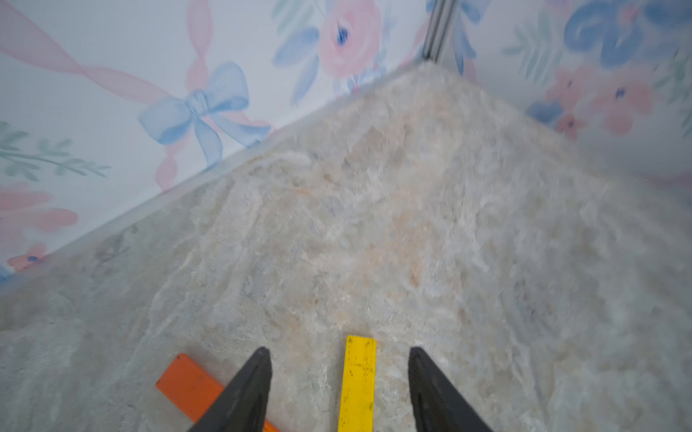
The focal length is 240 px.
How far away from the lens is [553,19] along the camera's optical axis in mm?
398

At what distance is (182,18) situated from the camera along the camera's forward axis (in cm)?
26.1

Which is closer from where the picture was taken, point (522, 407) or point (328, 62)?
point (522, 407)

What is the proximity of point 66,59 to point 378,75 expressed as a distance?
465 millimetres

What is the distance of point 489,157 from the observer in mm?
380

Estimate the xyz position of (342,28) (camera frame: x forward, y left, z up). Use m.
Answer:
(0.394, -0.002, 0.292)

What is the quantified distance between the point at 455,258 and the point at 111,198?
0.450 meters

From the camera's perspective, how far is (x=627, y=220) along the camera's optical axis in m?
0.327

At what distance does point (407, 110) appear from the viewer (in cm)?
43.3

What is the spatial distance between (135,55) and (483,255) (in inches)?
17.51

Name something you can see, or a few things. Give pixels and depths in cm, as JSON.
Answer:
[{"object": "orange block", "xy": [186, 386], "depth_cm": 21.8}, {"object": "yellow block", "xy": [357, 381], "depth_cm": 22.2}]

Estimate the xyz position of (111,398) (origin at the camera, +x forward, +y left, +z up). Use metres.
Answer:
(0.225, 0.214, -0.156)

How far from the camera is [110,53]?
24.1 centimetres

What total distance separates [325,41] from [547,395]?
0.506m

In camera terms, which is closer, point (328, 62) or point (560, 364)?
point (560, 364)

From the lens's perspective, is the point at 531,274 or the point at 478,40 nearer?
the point at 531,274

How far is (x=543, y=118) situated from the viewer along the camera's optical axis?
46.9 cm

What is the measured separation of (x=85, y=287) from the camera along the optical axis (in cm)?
27.5
